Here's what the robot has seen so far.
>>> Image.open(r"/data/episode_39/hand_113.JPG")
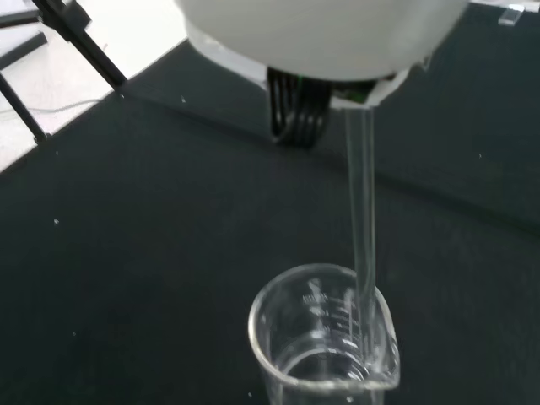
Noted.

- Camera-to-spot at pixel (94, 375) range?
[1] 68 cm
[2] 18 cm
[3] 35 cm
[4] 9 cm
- 3
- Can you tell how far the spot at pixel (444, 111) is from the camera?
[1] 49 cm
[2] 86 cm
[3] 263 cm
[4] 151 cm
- 1
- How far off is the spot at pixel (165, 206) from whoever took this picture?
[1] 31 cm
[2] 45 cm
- 2
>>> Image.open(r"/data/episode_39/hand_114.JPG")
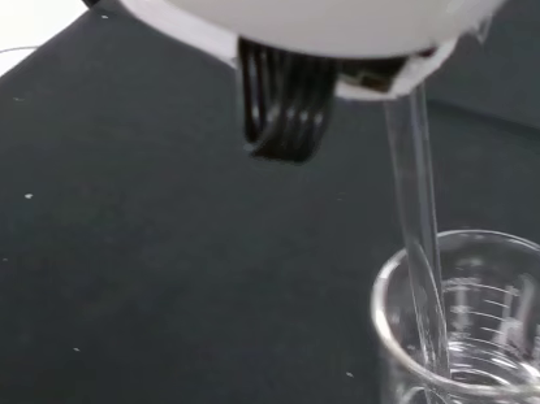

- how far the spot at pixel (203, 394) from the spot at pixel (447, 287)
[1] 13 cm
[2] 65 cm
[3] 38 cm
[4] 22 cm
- 1
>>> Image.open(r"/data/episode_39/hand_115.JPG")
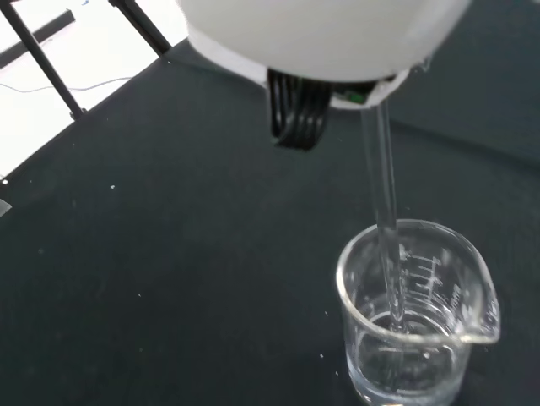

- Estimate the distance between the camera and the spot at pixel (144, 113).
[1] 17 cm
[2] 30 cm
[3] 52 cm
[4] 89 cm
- 3
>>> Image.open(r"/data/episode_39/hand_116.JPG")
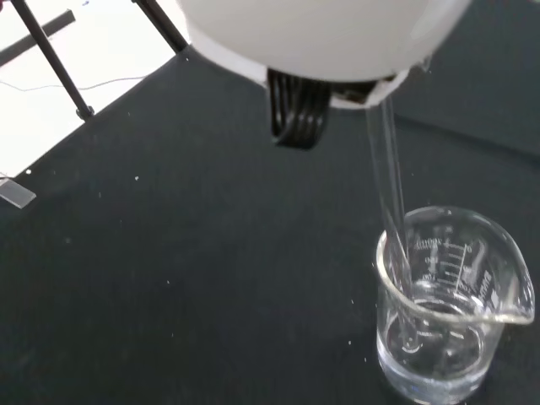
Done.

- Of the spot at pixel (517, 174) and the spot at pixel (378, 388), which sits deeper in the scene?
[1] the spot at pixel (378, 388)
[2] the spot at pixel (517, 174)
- 2
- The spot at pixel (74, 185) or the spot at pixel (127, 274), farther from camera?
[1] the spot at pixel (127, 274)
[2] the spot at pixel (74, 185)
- 2
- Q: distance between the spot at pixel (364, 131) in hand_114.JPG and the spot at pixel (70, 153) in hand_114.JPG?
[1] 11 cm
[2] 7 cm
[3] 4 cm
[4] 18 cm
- 4
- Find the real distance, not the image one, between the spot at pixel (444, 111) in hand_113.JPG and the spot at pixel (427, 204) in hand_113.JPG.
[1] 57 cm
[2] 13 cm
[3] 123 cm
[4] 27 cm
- 2
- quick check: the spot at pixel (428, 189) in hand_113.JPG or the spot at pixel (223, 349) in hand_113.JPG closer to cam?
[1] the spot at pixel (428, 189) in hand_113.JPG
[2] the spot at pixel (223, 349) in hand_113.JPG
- 2
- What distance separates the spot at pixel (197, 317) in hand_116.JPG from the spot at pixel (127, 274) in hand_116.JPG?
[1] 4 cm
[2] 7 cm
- 2
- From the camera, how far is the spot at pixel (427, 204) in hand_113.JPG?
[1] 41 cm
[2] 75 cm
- 1
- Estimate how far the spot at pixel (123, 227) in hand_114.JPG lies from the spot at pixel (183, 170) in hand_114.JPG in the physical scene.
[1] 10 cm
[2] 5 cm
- 2
